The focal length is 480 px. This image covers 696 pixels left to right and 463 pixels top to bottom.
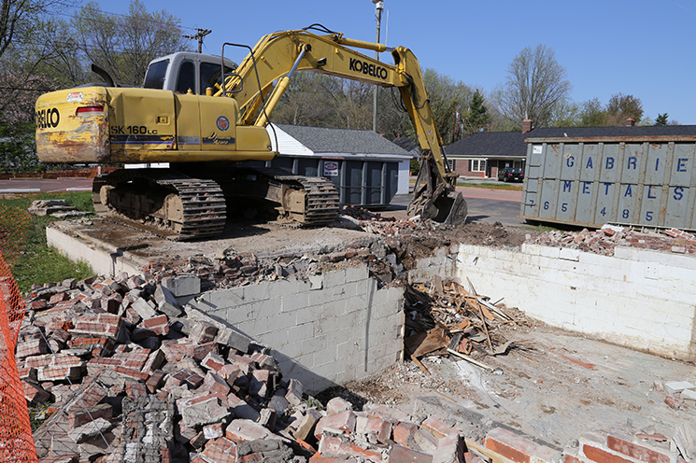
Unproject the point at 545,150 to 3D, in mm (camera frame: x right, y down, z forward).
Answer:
(5560, -2279, 13625)

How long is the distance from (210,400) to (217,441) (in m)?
0.33

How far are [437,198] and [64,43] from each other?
2607cm

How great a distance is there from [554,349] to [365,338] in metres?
3.62

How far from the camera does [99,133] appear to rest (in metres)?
7.02

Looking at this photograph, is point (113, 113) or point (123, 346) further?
point (113, 113)

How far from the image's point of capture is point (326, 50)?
959cm

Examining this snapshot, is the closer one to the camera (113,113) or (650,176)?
(113,113)

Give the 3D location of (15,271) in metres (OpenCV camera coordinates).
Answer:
(-5.61, 0.67, 8.24)

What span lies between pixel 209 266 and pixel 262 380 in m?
2.43

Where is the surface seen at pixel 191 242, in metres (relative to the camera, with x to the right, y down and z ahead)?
(-2.56, 0.18, 7.93)

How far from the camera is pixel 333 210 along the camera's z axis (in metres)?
9.44

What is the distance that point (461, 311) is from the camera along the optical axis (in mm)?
9526

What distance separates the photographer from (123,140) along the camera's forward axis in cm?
730

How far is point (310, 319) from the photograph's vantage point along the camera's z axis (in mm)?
7074

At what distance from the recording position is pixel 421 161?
12.2 metres

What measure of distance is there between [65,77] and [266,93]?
26.8 metres

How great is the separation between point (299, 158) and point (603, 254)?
382 inches

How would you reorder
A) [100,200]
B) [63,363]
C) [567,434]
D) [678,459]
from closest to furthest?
[678,459] → [63,363] → [567,434] → [100,200]

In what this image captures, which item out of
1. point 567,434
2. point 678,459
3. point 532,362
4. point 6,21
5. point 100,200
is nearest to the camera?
point 678,459

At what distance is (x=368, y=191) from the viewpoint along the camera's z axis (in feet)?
56.5

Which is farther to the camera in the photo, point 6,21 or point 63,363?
point 6,21

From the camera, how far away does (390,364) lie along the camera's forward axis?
816 cm
